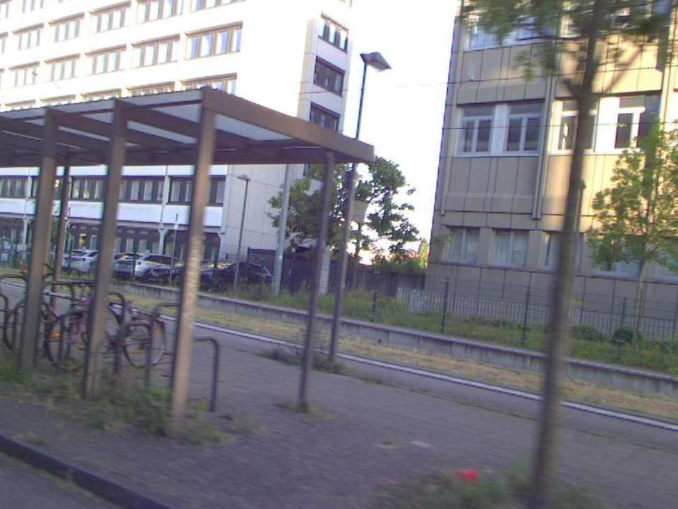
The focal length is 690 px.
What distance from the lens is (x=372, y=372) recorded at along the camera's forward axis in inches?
374

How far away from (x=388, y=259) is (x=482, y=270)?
7.09 m

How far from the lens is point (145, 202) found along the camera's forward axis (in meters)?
48.4

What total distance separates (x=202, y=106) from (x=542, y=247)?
24901mm

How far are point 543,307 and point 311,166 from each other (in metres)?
19.4

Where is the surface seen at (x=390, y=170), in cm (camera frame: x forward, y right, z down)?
(3113, 224, -361)

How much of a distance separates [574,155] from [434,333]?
17488mm

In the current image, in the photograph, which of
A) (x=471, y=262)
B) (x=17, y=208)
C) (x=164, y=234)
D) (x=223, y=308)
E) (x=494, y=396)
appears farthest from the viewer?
(x=17, y=208)

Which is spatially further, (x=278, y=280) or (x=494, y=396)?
(x=278, y=280)

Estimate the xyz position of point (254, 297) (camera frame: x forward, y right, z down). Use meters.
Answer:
(26.30, -3.27, 1.60)

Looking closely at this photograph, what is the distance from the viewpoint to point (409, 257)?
31562 mm

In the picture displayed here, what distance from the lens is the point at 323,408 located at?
716 cm

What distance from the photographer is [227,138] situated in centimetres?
738

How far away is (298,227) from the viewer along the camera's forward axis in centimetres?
3164

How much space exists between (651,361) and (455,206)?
1385 centimetres

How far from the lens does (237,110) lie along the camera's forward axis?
580 centimetres

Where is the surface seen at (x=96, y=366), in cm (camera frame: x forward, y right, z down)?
(621, -226, 99)

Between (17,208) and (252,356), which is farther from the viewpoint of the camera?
(17,208)

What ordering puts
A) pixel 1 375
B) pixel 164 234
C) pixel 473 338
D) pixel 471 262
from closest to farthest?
pixel 1 375, pixel 473 338, pixel 471 262, pixel 164 234

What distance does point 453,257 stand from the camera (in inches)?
1240

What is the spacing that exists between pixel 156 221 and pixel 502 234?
2576 cm

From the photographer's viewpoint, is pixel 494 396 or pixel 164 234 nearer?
pixel 494 396

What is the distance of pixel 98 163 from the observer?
401 inches
